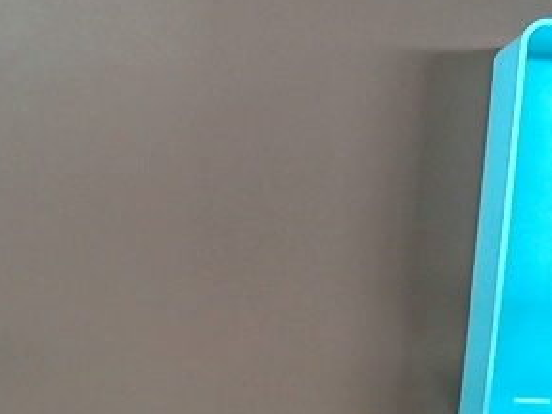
Do you see a turquoise bin anywhere? (Y/N)
Answer: Y
How far away does the spot at pixel (x=508, y=104) sit from the point where this was shot? A rough figure will do. Don't use digits.
Answer: four hundred seventy-nine millimetres
